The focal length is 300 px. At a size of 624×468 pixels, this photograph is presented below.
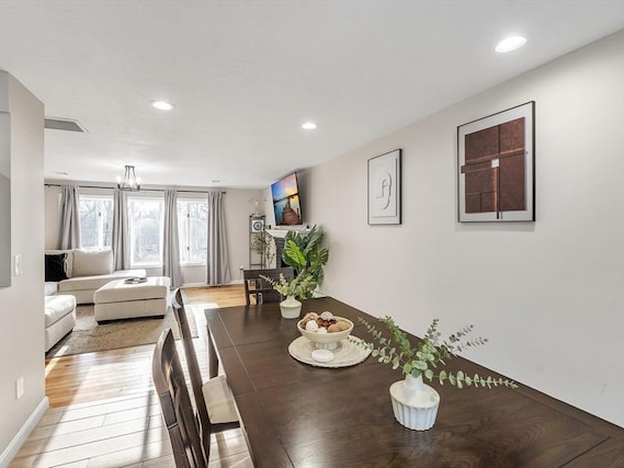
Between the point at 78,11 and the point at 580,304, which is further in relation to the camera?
the point at 580,304

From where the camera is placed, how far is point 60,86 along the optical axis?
196 cm

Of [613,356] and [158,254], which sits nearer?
[613,356]

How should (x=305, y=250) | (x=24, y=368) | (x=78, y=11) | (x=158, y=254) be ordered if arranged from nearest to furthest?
(x=78, y=11)
(x=24, y=368)
(x=305, y=250)
(x=158, y=254)

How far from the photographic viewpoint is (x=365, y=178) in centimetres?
352

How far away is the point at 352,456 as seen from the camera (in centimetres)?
82

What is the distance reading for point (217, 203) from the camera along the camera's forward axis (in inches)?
275

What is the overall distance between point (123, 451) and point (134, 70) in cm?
235

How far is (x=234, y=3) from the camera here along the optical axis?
1.27m

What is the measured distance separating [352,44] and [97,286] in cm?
562

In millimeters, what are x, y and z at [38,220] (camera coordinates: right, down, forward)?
(-2004, -96, 2150)

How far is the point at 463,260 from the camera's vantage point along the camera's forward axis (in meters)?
2.33

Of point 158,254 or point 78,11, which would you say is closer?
point 78,11

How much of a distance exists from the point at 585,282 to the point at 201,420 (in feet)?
6.82

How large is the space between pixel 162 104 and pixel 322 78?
4.15ft

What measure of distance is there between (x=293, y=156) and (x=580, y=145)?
2947 millimetres

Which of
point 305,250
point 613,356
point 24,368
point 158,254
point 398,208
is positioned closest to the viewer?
point 613,356

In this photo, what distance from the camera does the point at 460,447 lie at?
0.86m

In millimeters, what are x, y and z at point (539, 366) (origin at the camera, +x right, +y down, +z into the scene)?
(1356, 796, 1880)

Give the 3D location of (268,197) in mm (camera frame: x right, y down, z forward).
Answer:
(-1065, -865, 7237)

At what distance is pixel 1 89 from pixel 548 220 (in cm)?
334

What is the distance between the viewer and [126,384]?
2.65 metres

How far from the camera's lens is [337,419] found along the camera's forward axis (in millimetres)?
976
